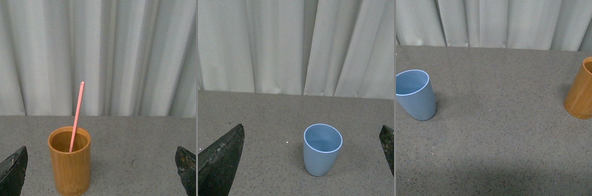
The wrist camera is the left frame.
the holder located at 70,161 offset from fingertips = Left: 1.2 inches; down: 6.8 inches; forward: 6.2 inches.
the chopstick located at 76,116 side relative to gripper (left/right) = Left.
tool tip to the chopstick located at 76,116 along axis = 9.4 inches.
